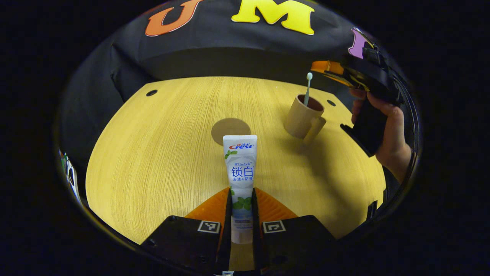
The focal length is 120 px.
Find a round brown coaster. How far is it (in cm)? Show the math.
Position in the image: (227, 128)
Edge pixels: (211, 136), (246, 123)
Apparent span = √((246 − 211)² + (136 − 123)²) = 37 px
Real span ≈ 8.5 cm
Distance = focal length × real span ÷ apparent span = 120 × 8.5 ÷ 37 = 27.6 cm
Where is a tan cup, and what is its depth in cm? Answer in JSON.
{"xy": [302, 119], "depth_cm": 23.1}
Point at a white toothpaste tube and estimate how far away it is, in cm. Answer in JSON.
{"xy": [240, 165], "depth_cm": 11.9}
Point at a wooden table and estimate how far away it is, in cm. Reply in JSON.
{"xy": [160, 153], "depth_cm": 20.7}
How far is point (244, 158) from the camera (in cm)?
11.9
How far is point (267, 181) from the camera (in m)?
0.198
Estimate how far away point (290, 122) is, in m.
0.260
